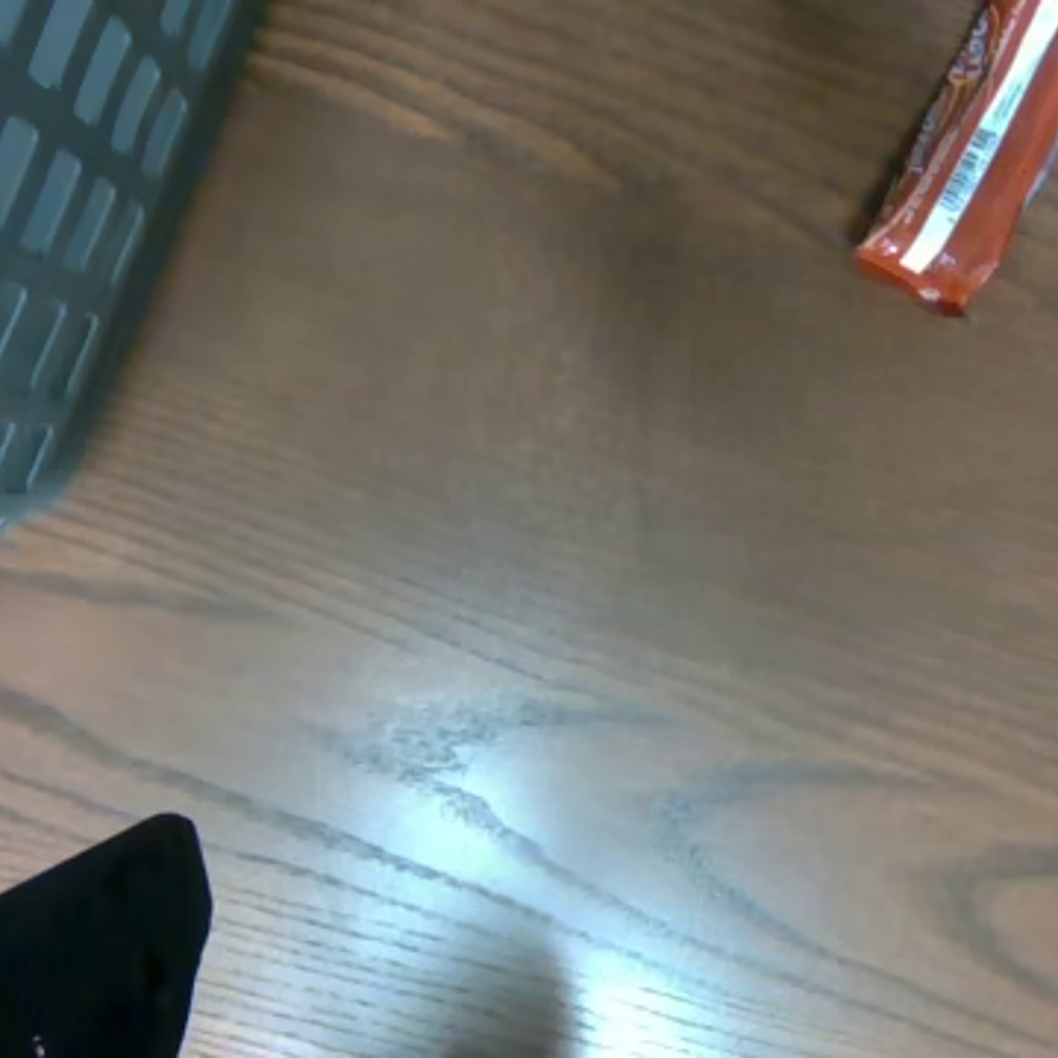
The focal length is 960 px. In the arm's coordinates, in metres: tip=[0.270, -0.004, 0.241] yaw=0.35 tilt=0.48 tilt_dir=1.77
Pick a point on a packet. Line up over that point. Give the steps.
Packet: pixel (1024, 69)
Where the gripper would land: (599, 633)
Offset right in the image ≈ 0.142 m
Offset up in the image ≈ 0.197 m
Image right, in the arm's axes = (cos(yaw), sin(yaw)) = (cos(0.35), sin(0.35)) = (0.939, 0.343)
Image up, in the arm's axes = (-sin(yaw), cos(yaw)) = (-0.343, 0.939)
Move = offset right × image right + offset up × image up = 0.142 × (0.939, 0.343) + 0.197 × (-0.343, 0.939) = (0.066, 0.234) m
New position = tip + move = (0.270, -0.004) + (0.066, 0.234) = (0.336, 0.230) m
Distance to move = √(0.066² + 0.234²) = 0.243 m
Already lined up (within 0.02 m)? 0.243 ≥ 0.02, so no
